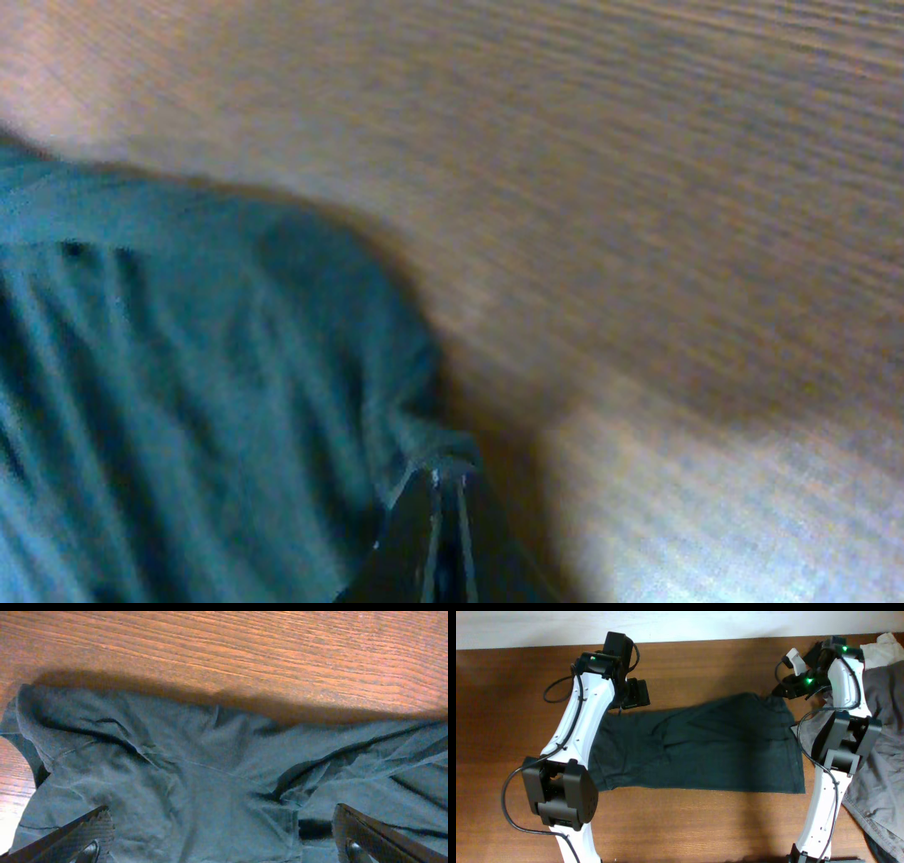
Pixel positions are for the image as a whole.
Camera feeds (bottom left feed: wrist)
How far is the cloth at x=210, y=772 from my fingertips? Roughly is fine. Reply in plain English.
Answer: approx 13 cm
